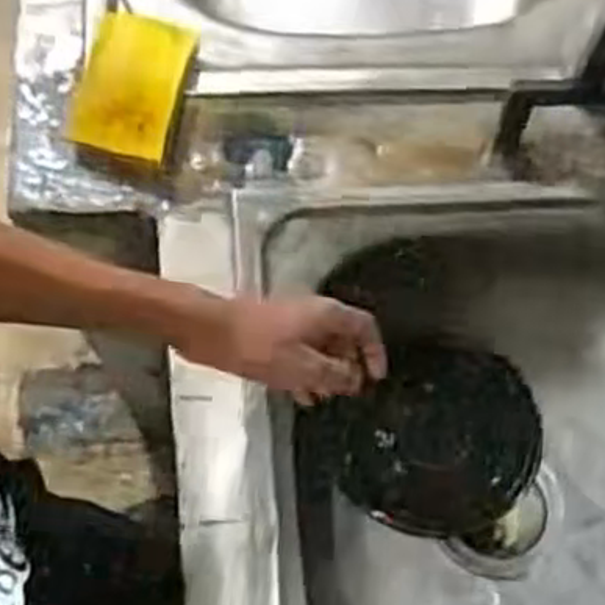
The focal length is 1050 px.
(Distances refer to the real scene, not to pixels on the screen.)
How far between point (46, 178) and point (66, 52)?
0.360 ft

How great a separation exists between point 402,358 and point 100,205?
0.256 m

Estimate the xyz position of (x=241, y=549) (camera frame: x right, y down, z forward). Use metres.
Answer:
(-0.041, 0.166, 0.694)

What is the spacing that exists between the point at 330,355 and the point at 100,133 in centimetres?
25.2

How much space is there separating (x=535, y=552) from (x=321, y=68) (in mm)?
409

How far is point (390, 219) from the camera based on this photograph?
77.9 cm

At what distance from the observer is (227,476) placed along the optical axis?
0.713 meters

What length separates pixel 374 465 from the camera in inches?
31.67

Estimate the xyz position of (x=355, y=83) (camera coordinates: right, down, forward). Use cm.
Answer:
(4.0, -16.6, 82.7)

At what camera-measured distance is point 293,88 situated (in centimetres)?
82.8

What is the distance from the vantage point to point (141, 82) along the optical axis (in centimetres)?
79.1

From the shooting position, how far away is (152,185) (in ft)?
2.668

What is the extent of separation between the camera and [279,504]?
701 mm

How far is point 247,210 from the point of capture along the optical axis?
0.771 metres

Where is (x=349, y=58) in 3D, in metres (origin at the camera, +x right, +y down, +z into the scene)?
(0.036, -0.186, 0.835)

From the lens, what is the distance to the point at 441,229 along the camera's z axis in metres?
0.787
